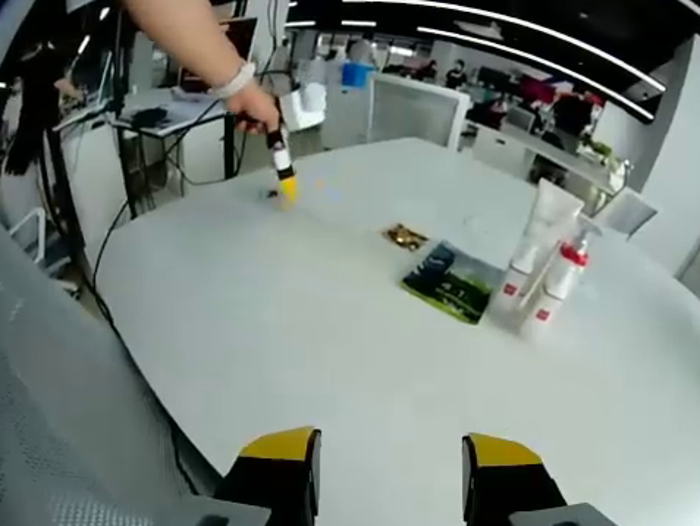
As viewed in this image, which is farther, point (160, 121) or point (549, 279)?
point (160, 121)

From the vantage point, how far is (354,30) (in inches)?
167.30

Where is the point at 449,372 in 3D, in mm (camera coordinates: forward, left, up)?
(297, -103, -114)

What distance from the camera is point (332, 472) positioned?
8.07 inches

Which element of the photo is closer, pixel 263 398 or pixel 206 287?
pixel 263 398

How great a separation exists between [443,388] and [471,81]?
5.48m

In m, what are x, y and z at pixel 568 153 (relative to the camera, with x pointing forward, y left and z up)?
(2.683, -2.376, 1.303)

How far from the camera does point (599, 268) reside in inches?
21.76

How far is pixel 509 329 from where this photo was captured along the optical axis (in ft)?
1.17

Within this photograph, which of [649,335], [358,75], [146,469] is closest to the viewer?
[146,469]

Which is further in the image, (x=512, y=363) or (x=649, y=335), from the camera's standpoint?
(x=649, y=335)

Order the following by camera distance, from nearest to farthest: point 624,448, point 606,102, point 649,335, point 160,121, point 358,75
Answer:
point 624,448 < point 649,335 < point 160,121 < point 358,75 < point 606,102

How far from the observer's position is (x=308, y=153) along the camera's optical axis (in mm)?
3010

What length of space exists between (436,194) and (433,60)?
5.15 metres

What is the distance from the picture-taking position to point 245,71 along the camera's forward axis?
37.6 cm

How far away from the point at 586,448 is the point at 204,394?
0.40m

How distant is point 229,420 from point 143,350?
0.13m

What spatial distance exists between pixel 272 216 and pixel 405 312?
0.28 metres

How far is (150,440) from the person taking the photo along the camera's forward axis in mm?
199

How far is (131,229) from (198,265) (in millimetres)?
189

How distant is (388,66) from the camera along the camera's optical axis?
14.592 feet

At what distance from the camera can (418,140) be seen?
1120 mm

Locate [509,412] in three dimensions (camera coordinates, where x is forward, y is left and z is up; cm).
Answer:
(26.0, -16.1, -15.1)
